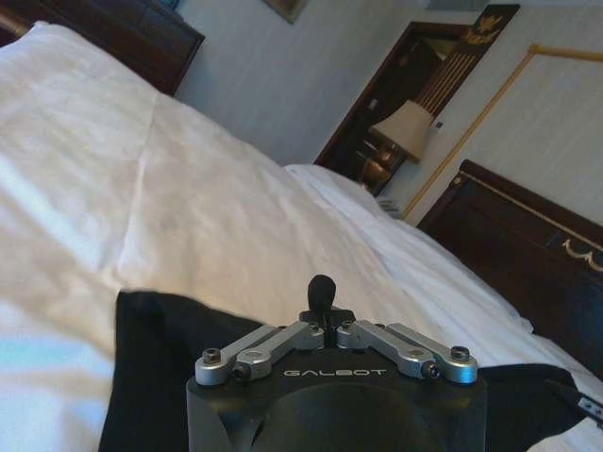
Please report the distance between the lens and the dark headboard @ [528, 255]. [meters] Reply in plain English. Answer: About 1.86 m.
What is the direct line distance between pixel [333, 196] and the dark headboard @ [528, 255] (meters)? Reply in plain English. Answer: That's roughly 1.12 m.
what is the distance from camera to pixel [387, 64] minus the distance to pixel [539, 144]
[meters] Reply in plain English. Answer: Pixel [387, 64] sits 1.51 m further back.
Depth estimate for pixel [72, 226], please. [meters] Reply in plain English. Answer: I'd estimate 0.41 m.
